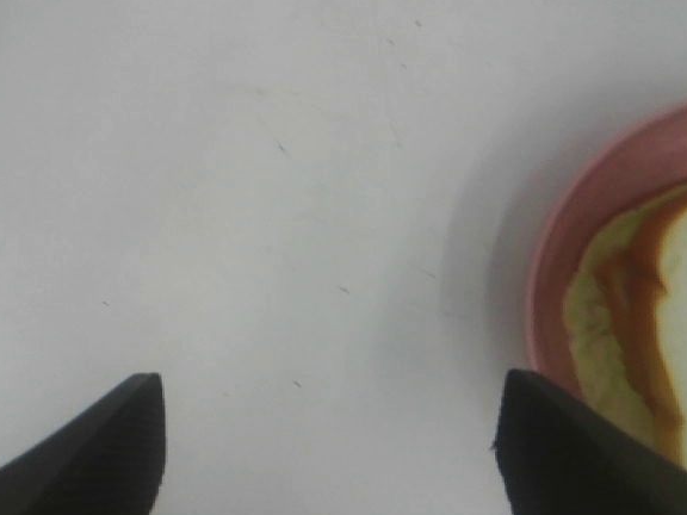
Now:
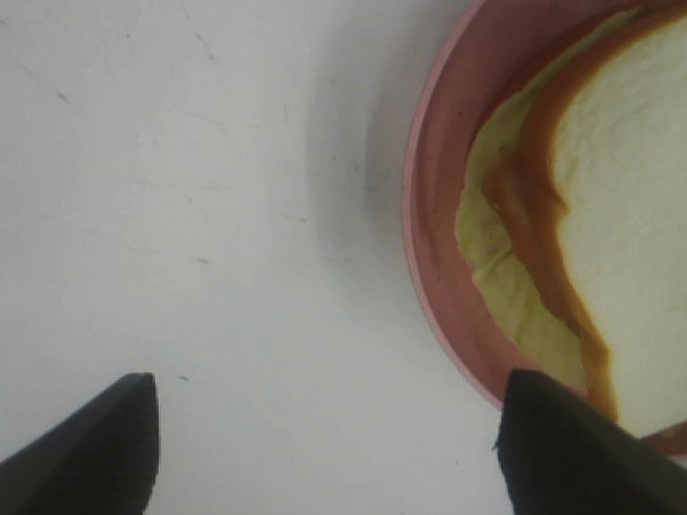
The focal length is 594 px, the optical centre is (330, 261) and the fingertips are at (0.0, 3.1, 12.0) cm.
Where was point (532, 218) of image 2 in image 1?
[631, 302]
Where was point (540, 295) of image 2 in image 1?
[626, 370]
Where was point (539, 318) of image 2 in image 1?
[621, 394]
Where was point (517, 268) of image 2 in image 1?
[609, 346]
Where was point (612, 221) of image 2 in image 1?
out of view
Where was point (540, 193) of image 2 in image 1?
[643, 280]
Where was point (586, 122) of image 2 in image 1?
out of view
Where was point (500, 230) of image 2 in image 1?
[602, 309]
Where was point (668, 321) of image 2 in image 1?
out of view
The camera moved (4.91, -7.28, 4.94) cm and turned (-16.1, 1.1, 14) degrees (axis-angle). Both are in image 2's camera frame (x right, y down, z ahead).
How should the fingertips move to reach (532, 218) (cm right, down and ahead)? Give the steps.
In image 1: (631, 302)
Lens distortion: small
Corrected for the turn = (631, 302) rotated by (16.1, -1.1, -14) degrees = (608, 59)
Shift in y = 59 - 218 = -159 px
Pixels from centre = 59 - 261 = -202 px
Depth = (focal length * move down - pixels from centre * move ahead) / shift = (594 * (-7.28) - (-202) * 4.94) / (-159) = (-4324.32 - (-997.88)) / (-159) = -3326.44 / (-159) = 20.9 cm
Right of the camera = (x - centre x) * depth / focal length = (532 - 330) * 20.9 / 594 = 7.1 cm
Down from the camera = (y - centre y) * depth / focal length = (218 - 261) * 20.9 / 594 = -1.5 cm
Offset = (right, down, depth) - fingertips = (7.1, -1.5, 20.9) - (0.0, 3.1, 12.0) = (7.1, -4.6, 8.9) cm
Would the fingertips close on that exact spot? no
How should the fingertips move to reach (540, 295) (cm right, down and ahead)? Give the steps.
In image 1: (626, 370)
Lens distortion: small
Corrected for the turn = (626, 370) rotated by (16.1, -1.1, -14) degrees = (611, 130)
Shift in y = 130 - 295 = -165 px
Pixels from centre = 130 - 261 = -131 px
Depth = (focal length * move down - pixels from centre * move ahead) / shift = (594 * (-7.28) - (-131) * 4.94) / (-165) = (-4324.32 - (-647.14)) / (-165) = -3677.18 / (-165) = 22.3 cm
Right of the camera = (x - centre x) * depth / focal length = (540 - 330) * 22.3 / 594 = 7.9 cm
Down from the camera = (y - centre y) * depth / focal length = (295 - 261) * 22.3 / 594 = 1.3 cm
Offset = (right, down, depth) - fingertips = (7.9, 1.3, 22.3) - (0.0, 3.1, 12.0) = (7.9, -1.8, 10.3) cm
Would the fingertips close on that exact spot? no
